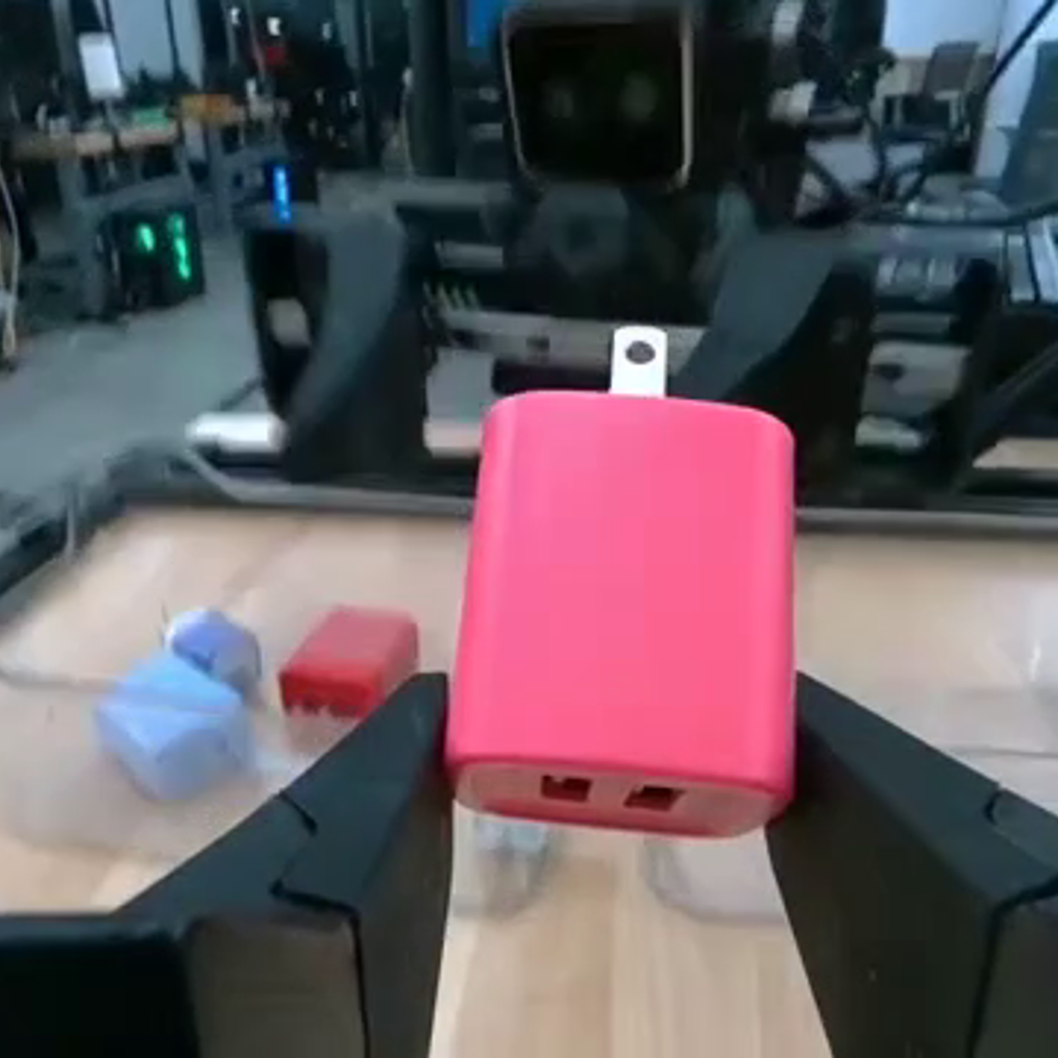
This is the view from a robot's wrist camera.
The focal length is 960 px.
Width-wise, the red USB wall charger seen at (624, 615) comes in at 3.2 cm.
In camera coordinates, the red USB wall charger seen at (624, 615) has a depth of 9.1 cm.
From one end to the other, the red USB wall charger seen at (624, 615) is roughly 5.8 cm.
